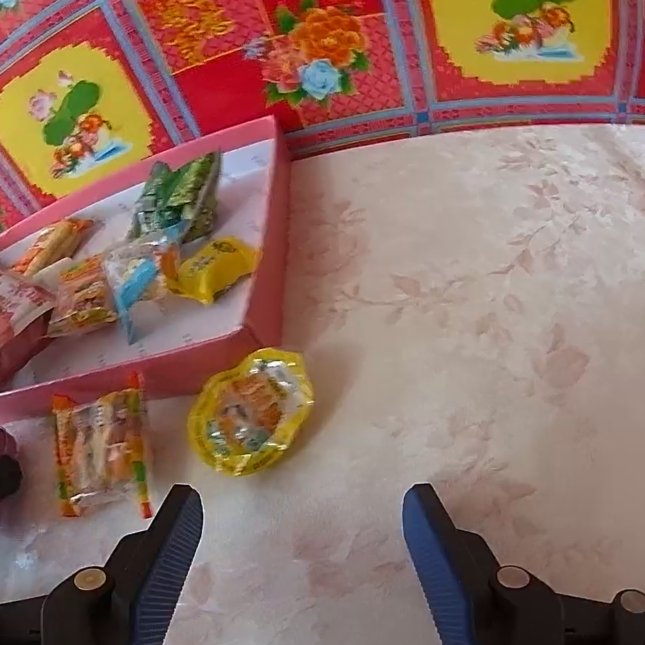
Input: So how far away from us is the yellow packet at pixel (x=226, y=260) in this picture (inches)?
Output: 7.4
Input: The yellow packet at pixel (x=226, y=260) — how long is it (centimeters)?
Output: 3.8
